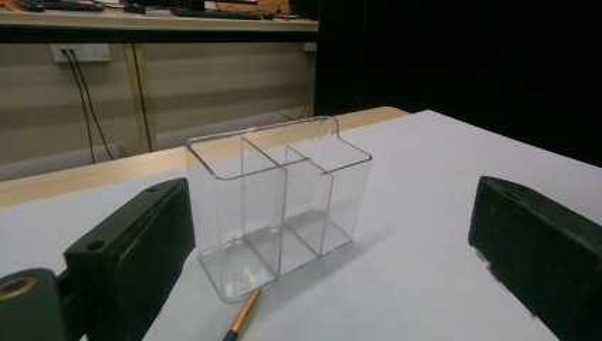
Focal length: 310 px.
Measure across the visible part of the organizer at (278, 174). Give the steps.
True size ≈ 11.3 cm
Opposite edges: (270, 125), (295, 269)
Size in the image = √((295 − 270)² + (269 − 125)²) = 146 px
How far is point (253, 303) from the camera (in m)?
0.208
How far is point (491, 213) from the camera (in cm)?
7.3
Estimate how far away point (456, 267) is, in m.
0.263
